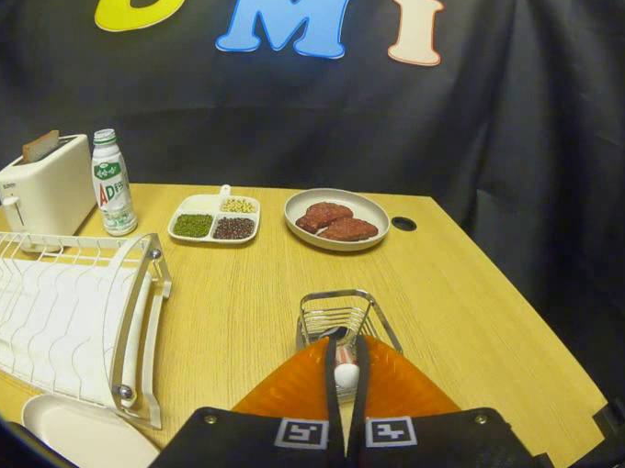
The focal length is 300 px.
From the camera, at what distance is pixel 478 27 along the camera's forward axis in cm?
61.3

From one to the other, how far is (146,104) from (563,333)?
1.390 metres

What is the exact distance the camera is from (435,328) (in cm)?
35.5

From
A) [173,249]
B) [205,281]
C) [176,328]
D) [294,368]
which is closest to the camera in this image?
[294,368]

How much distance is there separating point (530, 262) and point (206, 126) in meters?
1.060

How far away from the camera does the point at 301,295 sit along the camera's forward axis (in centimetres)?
40.9

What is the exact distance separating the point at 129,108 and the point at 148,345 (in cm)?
70.3

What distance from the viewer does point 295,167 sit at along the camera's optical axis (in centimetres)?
84.0

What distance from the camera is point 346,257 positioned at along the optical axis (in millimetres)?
505

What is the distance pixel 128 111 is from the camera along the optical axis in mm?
637

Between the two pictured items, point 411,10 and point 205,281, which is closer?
point 205,281

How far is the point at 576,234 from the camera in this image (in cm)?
59.2

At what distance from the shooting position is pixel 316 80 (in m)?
0.708

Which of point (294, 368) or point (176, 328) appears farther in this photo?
point (176, 328)

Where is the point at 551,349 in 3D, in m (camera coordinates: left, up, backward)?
(-0.324, -0.193, -0.291)

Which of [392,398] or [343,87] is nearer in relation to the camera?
[392,398]

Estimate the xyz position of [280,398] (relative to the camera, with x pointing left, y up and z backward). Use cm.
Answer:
(1.3, -6.4, -8.8)

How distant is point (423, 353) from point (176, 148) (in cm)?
78.9

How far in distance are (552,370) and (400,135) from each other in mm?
782

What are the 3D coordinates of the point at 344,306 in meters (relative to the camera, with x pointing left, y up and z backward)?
(-0.040, -0.111, -0.391)

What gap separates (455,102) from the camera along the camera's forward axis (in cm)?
76.1

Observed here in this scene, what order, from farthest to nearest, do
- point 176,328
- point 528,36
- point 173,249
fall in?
point 528,36 → point 173,249 → point 176,328

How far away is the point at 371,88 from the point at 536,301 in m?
0.904
